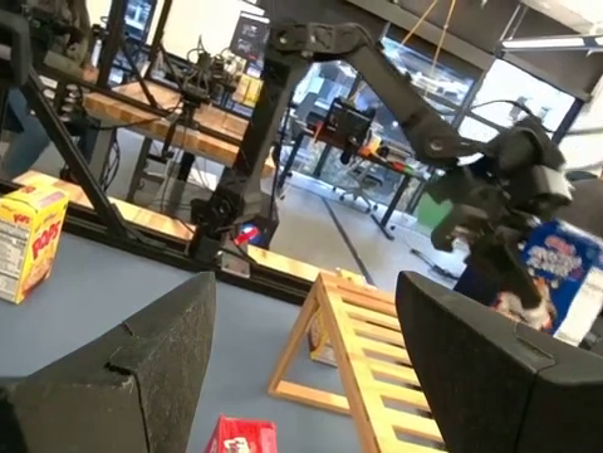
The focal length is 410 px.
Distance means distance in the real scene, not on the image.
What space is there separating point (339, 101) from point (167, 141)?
2.780 meters

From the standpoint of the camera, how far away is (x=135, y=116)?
4.938 feet

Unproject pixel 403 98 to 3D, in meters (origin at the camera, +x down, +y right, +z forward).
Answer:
(-0.162, 0.129, 0.526)

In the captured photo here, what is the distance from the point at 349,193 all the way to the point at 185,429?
4.815 metres

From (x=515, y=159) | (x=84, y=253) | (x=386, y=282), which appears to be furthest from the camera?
(x=386, y=282)

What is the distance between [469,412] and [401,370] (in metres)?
0.287

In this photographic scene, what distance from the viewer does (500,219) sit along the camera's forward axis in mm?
450

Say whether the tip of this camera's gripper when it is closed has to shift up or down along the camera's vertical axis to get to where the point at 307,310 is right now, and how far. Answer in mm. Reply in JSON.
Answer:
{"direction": "down", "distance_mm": 78}

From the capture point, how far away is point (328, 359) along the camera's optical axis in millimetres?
598

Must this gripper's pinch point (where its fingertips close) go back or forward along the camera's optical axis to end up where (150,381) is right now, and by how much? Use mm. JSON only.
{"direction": "back", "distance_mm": 46}

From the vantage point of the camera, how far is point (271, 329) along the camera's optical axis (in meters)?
0.624

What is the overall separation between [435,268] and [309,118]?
201.6 centimetres

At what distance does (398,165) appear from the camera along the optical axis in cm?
435.6

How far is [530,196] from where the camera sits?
1.457 feet

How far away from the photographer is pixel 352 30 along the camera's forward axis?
0.536 metres

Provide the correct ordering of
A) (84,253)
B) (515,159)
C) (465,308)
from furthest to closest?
1. (84,253)
2. (515,159)
3. (465,308)

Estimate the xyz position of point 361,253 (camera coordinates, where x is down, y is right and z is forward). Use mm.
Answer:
(250, 547, 3855)

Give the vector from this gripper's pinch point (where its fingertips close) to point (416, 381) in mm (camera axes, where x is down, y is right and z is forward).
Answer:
(110, 90, 232)

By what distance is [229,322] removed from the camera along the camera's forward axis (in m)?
0.591

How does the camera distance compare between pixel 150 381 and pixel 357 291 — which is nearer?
pixel 150 381

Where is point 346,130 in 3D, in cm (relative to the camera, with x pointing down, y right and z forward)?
(-95.3, 43.5, 408.4)

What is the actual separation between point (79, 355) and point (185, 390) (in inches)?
0.99

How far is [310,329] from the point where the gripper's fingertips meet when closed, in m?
0.542

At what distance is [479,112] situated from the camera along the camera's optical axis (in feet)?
15.295

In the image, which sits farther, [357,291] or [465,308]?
[357,291]

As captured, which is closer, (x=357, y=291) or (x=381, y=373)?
(x=381, y=373)

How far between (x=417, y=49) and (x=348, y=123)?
4.028ft
